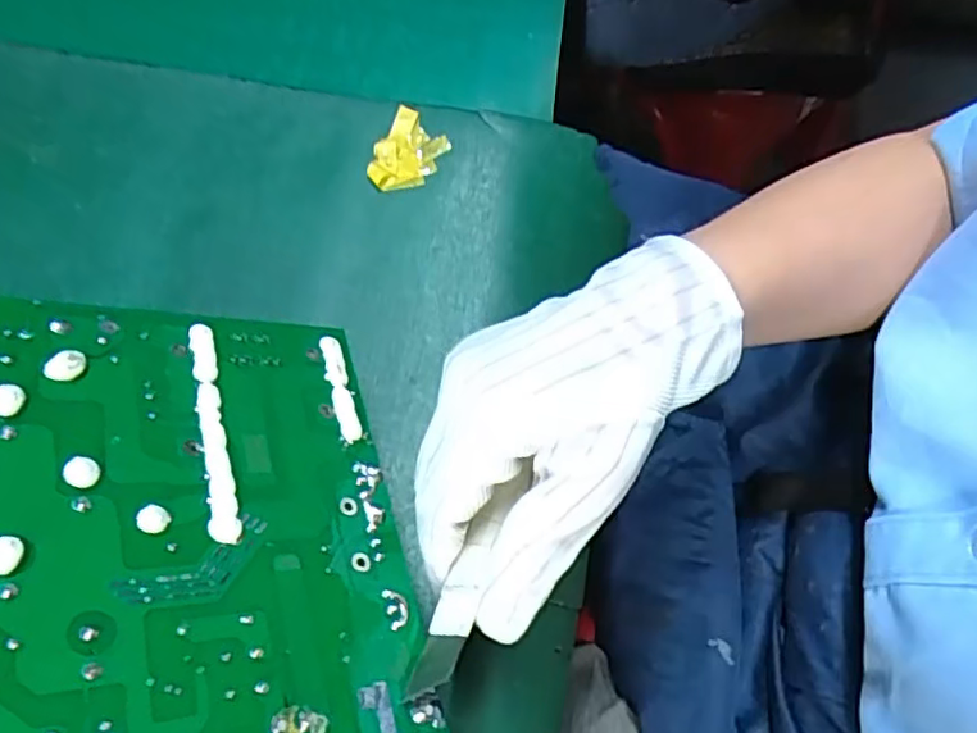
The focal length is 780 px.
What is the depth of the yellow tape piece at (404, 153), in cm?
42.1
